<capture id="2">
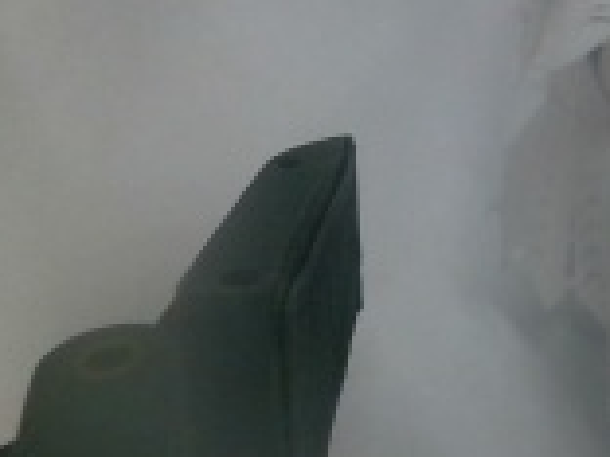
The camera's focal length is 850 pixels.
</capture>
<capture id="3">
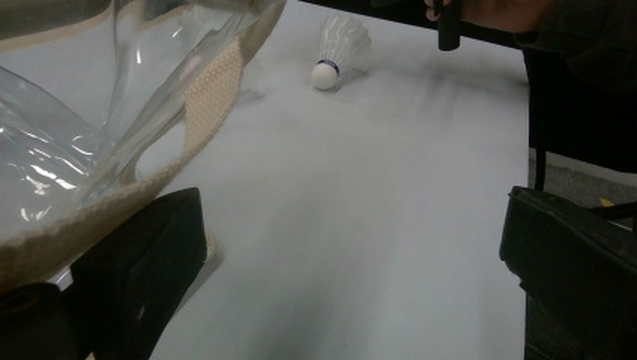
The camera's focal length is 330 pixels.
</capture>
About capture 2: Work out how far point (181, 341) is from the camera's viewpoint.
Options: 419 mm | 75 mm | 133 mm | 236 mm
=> 75 mm
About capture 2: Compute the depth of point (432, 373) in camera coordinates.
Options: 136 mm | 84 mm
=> 136 mm
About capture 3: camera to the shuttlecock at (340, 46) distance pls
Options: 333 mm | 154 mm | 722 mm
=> 333 mm
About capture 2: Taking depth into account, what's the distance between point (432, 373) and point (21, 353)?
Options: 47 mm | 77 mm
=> 77 mm
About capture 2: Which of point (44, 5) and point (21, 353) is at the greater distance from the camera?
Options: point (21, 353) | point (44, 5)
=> point (44, 5)
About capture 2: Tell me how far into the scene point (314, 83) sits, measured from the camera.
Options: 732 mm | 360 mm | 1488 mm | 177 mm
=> 177 mm
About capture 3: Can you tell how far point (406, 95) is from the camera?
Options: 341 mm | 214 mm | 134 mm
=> 341 mm
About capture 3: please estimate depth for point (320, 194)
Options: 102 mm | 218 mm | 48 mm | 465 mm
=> 218 mm
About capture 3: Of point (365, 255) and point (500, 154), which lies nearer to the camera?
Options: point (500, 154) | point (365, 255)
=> point (365, 255)
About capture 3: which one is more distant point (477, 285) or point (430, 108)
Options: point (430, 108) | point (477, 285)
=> point (430, 108)
